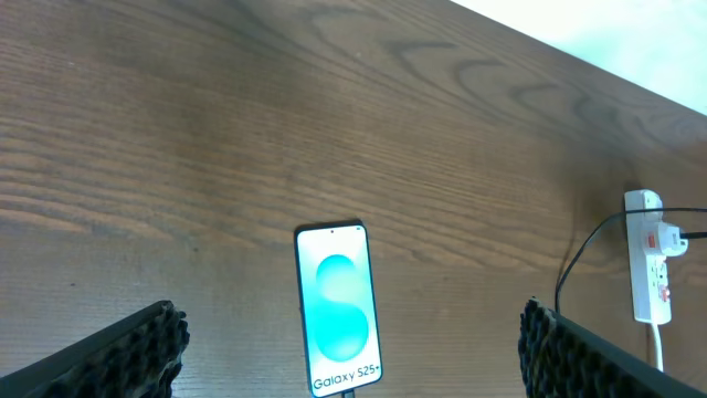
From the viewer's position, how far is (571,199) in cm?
52.6

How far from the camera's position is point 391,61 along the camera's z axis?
426 mm

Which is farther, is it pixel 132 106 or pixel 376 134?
pixel 376 134

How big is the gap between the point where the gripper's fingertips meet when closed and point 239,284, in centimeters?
25.3

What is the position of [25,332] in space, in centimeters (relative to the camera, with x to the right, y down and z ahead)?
(-23.9, 9.6, 25.7)

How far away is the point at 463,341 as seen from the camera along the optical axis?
0.412 metres

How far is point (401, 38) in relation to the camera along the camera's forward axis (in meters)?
0.437

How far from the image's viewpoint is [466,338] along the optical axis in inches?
16.31

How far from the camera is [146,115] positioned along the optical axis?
30.9 cm

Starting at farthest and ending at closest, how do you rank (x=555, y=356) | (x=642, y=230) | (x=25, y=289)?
(x=642, y=230) > (x=25, y=289) > (x=555, y=356)

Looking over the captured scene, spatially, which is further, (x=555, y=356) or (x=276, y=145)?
(x=276, y=145)

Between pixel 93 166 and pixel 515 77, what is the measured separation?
517mm

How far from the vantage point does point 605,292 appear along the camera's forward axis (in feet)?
1.733

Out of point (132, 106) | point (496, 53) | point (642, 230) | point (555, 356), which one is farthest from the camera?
point (642, 230)

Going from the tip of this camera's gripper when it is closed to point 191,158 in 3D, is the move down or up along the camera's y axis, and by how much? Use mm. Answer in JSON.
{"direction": "up", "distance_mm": 70}

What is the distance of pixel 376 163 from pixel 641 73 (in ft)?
1.812

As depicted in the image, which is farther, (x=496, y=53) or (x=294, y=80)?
(x=496, y=53)

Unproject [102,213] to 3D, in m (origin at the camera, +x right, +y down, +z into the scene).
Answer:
(-0.204, 0.012, 0.286)

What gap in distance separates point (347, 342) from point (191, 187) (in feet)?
0.670

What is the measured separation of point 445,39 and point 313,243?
32.1 cm

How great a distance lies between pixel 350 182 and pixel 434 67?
0.195 m

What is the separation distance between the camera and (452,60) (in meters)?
0.467

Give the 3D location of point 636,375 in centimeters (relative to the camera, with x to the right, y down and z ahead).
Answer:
(4.9, 3.1, 6.2)

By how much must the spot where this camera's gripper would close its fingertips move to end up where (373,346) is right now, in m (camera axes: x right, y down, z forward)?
(0.018, 0.113, 0.262)

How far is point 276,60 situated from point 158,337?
1.087 ft

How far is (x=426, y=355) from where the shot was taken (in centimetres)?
39.0

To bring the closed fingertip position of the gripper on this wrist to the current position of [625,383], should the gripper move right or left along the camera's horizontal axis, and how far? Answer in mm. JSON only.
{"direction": "right", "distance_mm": 49}
